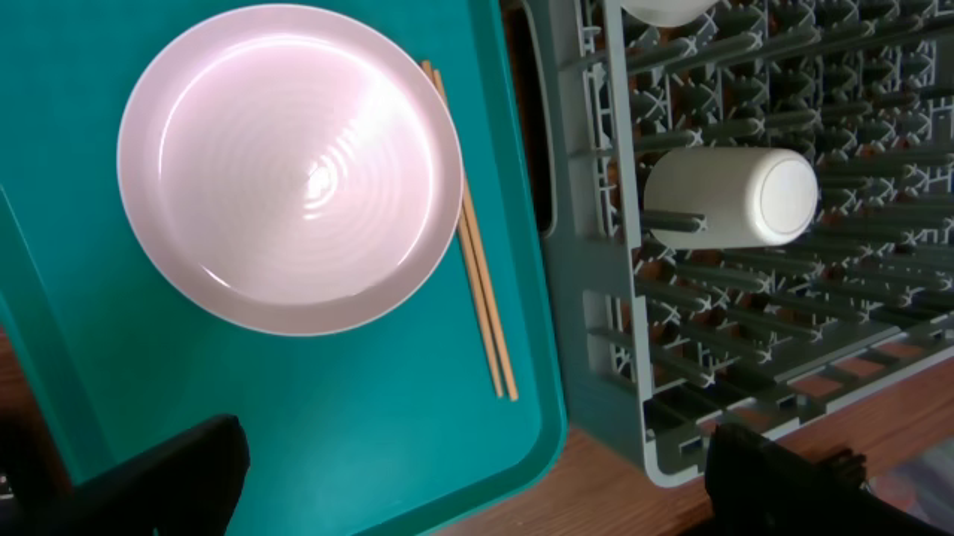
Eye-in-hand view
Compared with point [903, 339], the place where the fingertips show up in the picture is lower.
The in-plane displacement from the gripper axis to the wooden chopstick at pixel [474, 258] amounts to 0.3 centimetres to the left and 6.9 centimetres down.
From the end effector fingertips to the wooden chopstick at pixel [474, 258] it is 24.7 centimetres.
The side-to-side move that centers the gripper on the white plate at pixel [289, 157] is 11.2 centimetres to the left.
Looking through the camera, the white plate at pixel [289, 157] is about 28.7 centimetres away.
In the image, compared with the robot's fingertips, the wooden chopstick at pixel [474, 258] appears higher.
